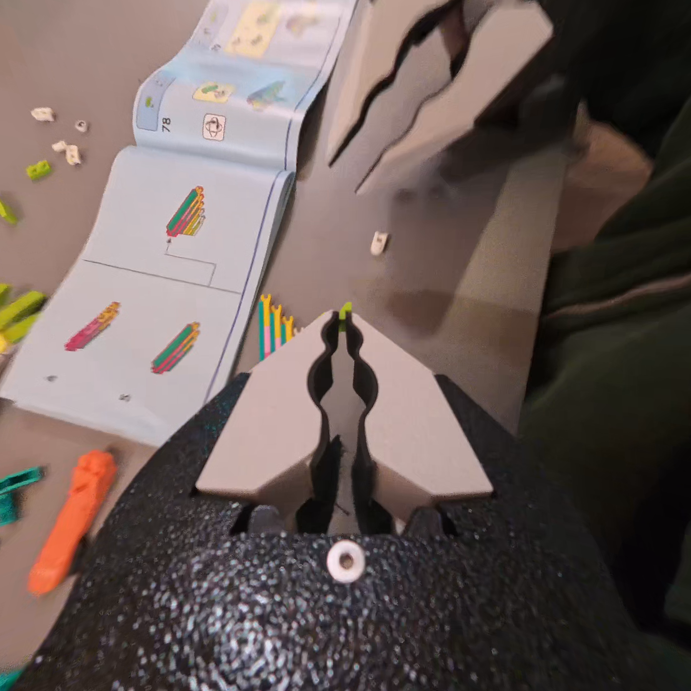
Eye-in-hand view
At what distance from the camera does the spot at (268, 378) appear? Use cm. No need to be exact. 9 cm.
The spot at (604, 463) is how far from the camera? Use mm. 126 mm.
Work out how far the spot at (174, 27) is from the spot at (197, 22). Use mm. 20 mm.
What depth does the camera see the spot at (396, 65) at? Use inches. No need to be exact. 6 in.
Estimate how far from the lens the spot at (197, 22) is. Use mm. 262 mm.
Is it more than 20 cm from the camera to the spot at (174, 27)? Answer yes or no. Yes.
